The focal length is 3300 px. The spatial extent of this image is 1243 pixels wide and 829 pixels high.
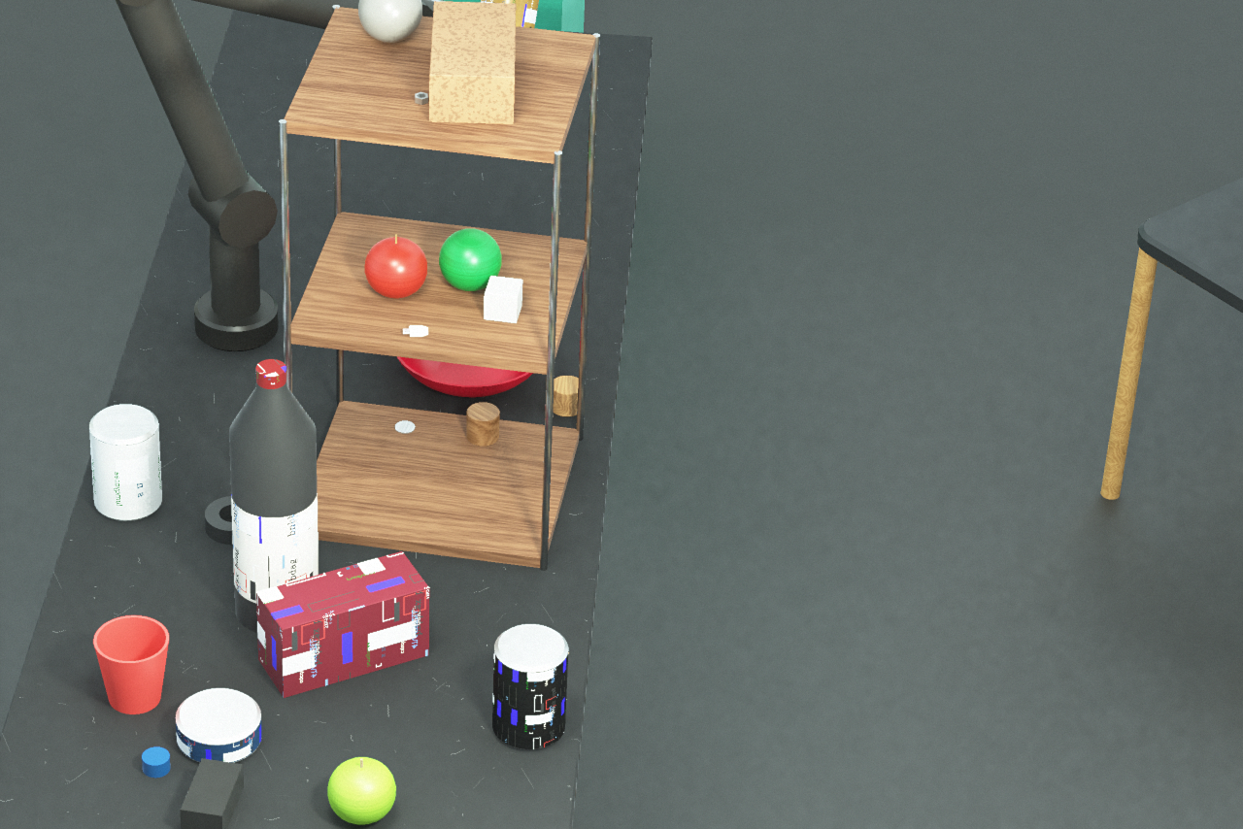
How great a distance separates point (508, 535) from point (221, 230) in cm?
51.0

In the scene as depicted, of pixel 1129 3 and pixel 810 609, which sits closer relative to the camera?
pixel 810 609

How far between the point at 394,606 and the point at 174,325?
2.244 ft

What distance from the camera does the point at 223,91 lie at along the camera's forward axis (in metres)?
4.363

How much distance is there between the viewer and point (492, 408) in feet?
12.201

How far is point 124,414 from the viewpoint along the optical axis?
357.6cm

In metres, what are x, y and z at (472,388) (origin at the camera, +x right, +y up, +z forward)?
(-0.170, 0.029, 3.761)

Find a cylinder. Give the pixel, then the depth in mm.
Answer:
[565, 395], 3778 mm

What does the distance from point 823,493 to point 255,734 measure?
5.582 feet

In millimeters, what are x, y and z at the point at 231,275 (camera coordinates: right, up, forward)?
(-452, 162, 3833)

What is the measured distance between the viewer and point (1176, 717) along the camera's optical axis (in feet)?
14.656

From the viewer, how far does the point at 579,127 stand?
4326 mm

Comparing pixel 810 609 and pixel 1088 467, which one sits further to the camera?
pixel 1088 467

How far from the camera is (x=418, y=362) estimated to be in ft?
12.635

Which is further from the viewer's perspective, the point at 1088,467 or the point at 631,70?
the point at 1088,467

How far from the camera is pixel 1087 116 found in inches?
227.26

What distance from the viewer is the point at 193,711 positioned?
3299 millimetres

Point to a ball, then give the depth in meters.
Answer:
(470, 259), 3.470 meters

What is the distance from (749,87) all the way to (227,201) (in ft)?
7.164
